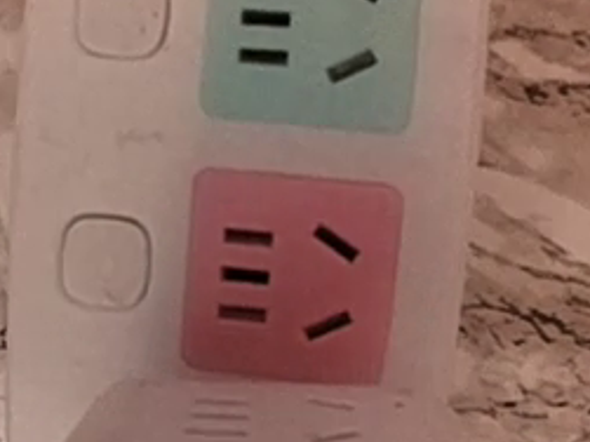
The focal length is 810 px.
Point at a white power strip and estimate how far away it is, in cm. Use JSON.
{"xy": [255, 64], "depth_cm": 12.5}
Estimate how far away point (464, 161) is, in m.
0.126
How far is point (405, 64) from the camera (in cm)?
12.3
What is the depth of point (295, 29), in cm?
12.4
